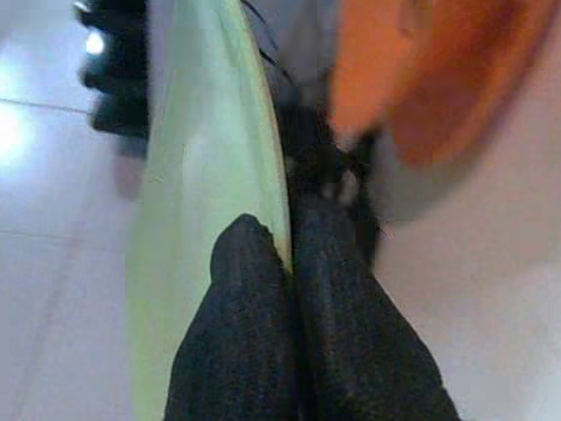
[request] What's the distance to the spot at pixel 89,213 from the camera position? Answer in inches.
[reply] It's 32 in away.
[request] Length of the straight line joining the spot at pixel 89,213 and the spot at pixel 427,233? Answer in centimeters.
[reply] 64 cm or so.
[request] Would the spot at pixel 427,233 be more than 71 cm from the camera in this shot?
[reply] no
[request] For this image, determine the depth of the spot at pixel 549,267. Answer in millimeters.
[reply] That's 210 mm.
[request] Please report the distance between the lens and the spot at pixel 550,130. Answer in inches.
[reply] The spot at pixel 550,130 sits about 9 in away.
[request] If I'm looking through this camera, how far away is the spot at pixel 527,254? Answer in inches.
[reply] I'd say 9 in.
